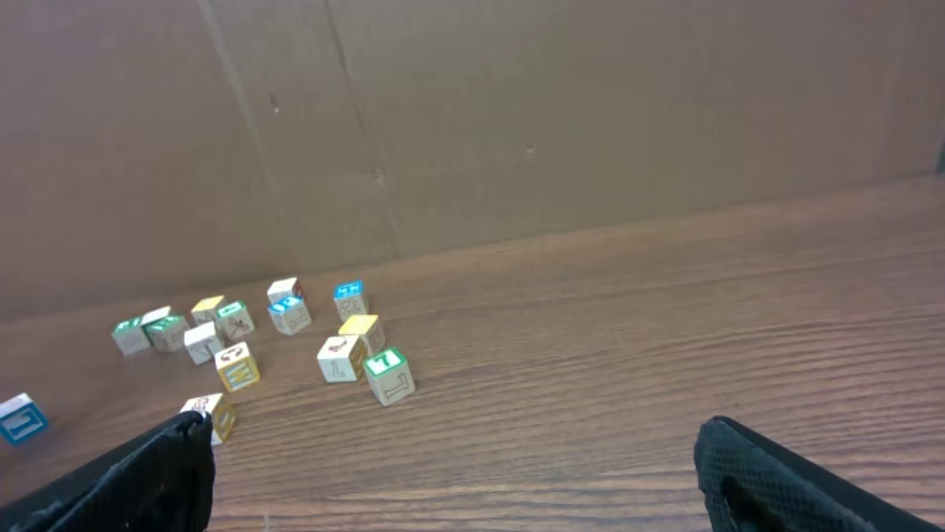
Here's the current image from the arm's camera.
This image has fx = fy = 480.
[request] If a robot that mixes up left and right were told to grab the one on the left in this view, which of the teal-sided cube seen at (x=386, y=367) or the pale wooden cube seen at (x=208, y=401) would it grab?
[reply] The teal-sided cube.
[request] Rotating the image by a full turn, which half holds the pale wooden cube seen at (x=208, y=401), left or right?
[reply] Left.
